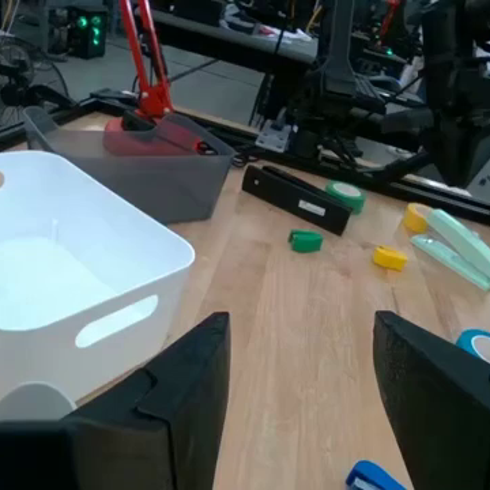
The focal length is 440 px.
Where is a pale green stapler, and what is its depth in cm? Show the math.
Pixel: (474, 260)
Endpoints: (450, 267), (473, 233)
Size in pixels = √((473 − 450)² + (267 − 233)²) = 41 px
Actual size ≈ 5.1 cm
Depth = focal length × actual size ÷ size in pixels = 440 × 5.1 ÷ 41 = 54.7 cm
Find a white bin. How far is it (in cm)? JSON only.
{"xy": [38, 271], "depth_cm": 36.8}
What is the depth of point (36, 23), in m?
4.14
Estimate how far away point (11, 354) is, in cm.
21.9
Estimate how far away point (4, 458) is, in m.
0.04
